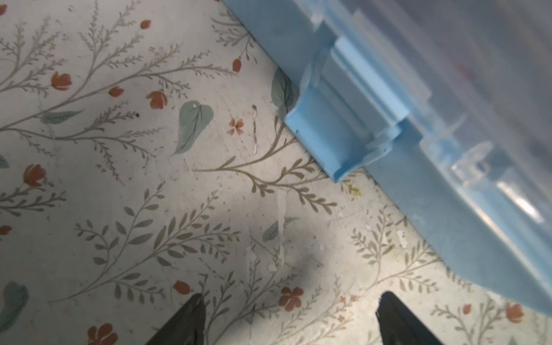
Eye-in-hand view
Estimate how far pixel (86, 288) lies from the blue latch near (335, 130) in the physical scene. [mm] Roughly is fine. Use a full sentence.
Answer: The actual distance between the blue latch near (335, 130) and pixel (86, 288) is close to 158 mm.
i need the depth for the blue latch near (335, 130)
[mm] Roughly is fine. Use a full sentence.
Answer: Along the camera's viewing axis, the blue latch near (335, 130) is 114 mm out.
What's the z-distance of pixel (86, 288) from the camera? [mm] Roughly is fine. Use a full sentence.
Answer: In camera coordinates, pixel (86, 288) has a depth of 130 mm.
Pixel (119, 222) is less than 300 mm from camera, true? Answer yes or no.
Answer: yes
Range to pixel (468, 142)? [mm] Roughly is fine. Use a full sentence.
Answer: The depth of pixel (468, 142) is 65 mm.
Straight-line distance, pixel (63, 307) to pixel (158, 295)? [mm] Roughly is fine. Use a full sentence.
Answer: The 3D distance between pixel (63, 307) and pixel (158, 295) comes to 49 mm.
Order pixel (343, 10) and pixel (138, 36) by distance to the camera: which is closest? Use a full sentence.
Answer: Of pixel (138, 36) and pixel (343, 10), the one nearer the lens is pixel (343, 10).
